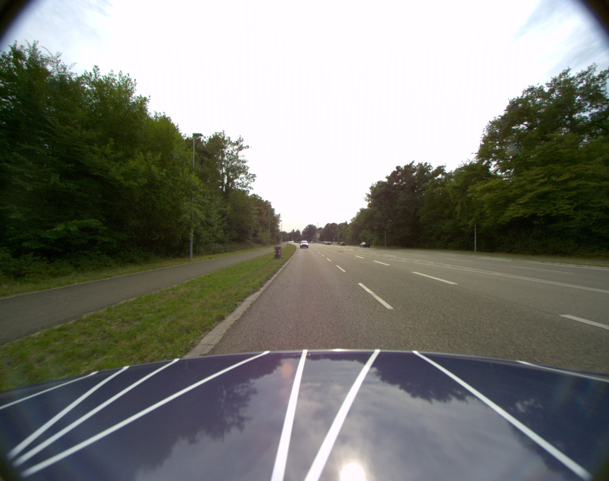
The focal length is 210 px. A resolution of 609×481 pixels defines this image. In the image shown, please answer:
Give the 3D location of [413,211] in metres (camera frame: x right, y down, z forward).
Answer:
(20.92, -6.13, 41.34)

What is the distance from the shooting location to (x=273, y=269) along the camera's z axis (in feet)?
40.2

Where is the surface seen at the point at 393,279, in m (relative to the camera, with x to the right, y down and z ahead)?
(3.80, 1.59, 9.31)

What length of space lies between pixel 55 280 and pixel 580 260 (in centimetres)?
3099

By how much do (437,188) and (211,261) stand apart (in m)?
40.1

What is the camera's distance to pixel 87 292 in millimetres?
6457

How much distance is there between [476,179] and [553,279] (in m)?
22.2

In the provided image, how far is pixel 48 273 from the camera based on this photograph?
24.2 ft

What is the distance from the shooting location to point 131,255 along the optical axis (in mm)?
11934

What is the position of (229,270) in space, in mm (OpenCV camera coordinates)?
(-4282, 1541, 12087)

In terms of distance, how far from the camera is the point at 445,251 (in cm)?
3094

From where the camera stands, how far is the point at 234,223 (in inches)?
1299

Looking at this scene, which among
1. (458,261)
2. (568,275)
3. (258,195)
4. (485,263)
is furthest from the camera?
(258,195)

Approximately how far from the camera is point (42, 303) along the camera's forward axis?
5349 millimetres

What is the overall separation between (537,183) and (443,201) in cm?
1749

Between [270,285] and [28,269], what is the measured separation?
7913 mm

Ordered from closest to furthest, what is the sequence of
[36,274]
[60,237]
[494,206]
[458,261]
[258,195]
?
[36,274]
[60,237]
[458,261]
[494,206]
[258,195]

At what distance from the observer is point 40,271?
6.98 meters

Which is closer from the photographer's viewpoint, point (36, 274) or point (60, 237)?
point (36, 274)

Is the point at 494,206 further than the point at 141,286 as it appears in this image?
Yes

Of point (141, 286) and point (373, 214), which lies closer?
point (141, 286)

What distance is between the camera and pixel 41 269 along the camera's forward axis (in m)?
7.21

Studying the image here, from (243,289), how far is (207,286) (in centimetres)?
200
